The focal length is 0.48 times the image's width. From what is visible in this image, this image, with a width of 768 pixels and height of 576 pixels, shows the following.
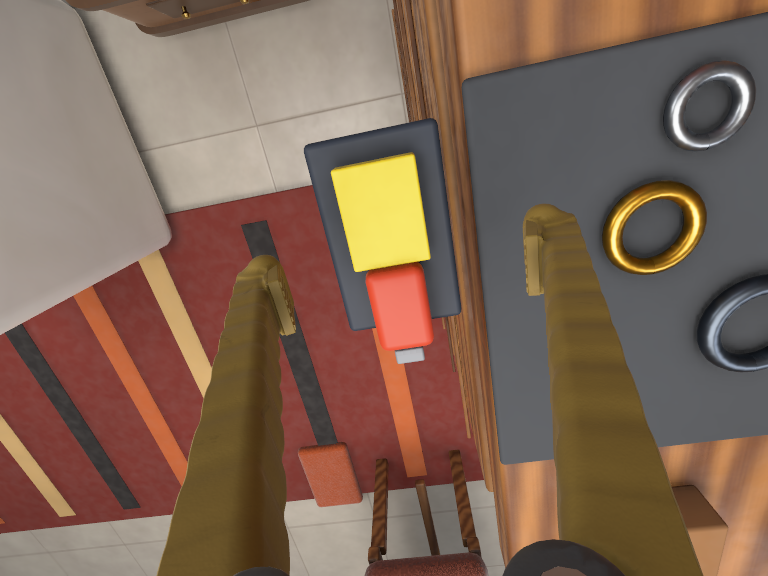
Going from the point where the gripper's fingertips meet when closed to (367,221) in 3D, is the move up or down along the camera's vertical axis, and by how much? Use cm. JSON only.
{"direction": "up", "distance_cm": 3.3}

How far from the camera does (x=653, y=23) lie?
9.94 inches

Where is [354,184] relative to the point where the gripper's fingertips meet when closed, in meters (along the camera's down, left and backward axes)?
(-0.057, 0.032, -0.037)

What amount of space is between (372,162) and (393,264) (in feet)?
0.25

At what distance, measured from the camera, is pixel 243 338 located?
147 millimetres

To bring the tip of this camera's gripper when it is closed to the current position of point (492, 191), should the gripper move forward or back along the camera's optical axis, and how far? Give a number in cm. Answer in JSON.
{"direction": "forward", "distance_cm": 5.8}

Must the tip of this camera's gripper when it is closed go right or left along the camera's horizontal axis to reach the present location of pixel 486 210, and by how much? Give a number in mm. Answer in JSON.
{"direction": "right", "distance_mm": 69}

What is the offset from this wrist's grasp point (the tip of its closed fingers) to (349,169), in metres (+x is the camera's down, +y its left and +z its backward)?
(-0.066, 0.035, -0.033)

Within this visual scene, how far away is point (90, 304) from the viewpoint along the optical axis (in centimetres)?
140.9

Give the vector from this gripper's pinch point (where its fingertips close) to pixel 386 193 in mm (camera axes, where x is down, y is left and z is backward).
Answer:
(-51, 9, -39)

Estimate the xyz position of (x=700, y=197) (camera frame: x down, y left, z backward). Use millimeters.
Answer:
(-66, -229, -277)

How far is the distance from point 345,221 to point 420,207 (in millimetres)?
56

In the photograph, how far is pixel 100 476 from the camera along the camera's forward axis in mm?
1782

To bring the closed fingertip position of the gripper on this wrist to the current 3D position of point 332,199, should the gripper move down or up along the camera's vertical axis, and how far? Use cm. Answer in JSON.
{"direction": "up", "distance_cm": 5.2}

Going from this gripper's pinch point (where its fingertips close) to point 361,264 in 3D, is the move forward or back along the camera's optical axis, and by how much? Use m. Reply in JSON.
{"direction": "forward", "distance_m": 0.061}

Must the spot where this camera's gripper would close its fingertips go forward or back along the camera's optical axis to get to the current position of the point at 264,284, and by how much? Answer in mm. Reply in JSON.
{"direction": "back", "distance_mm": 30}

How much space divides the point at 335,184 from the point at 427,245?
0.08 meters

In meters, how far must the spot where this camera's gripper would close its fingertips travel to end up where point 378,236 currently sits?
0.06

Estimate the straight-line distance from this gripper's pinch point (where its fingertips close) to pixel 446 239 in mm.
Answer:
82

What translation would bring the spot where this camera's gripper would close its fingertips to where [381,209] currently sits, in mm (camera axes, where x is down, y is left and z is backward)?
(-41, 13, -43)
